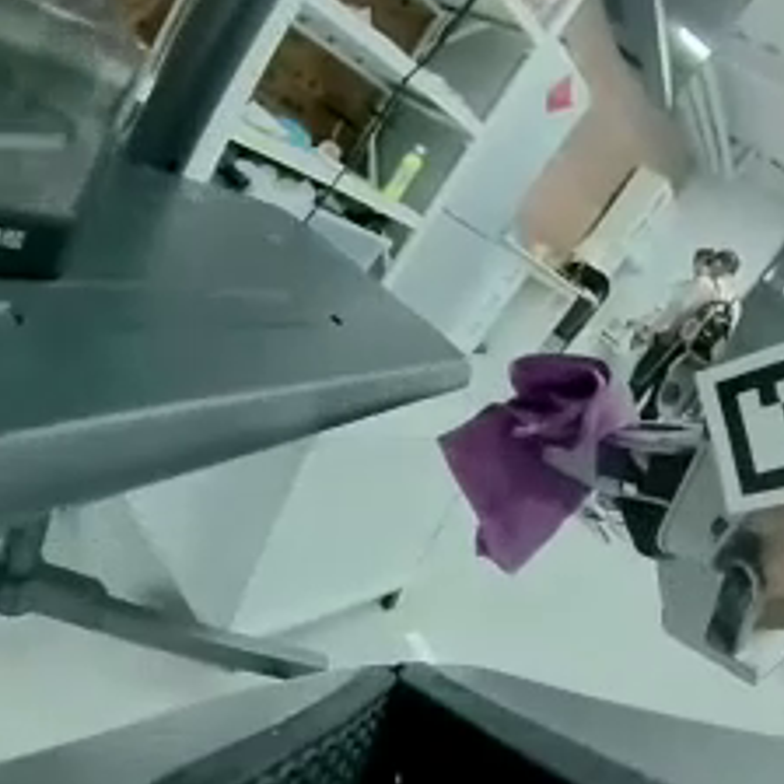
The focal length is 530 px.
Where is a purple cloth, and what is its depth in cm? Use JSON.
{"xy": [572, 404], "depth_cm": 28.5}
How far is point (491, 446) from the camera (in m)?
0.32
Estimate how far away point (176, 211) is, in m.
0.29
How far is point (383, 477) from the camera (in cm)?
74.3
